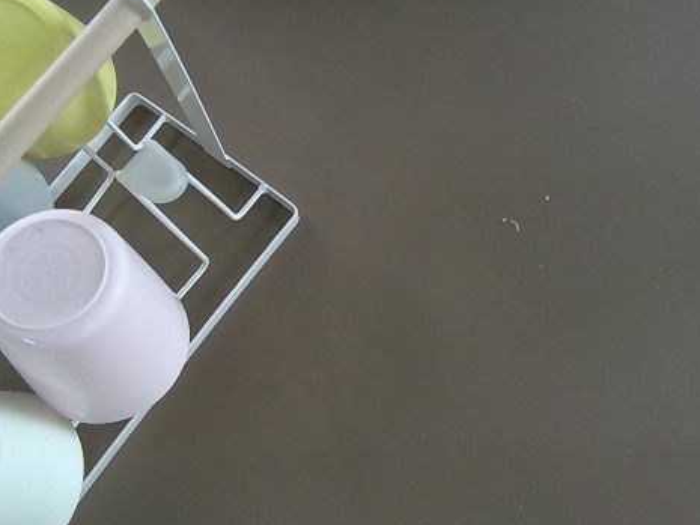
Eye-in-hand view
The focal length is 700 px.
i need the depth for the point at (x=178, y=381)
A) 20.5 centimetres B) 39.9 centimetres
B
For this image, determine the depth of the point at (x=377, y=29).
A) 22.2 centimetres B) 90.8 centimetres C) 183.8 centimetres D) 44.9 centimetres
D
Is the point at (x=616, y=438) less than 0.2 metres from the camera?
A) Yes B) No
B
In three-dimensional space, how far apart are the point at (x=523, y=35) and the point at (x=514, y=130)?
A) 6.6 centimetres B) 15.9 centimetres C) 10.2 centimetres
A
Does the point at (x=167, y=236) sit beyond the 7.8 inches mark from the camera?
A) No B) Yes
B
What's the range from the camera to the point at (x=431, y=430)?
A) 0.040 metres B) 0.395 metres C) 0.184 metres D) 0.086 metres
B
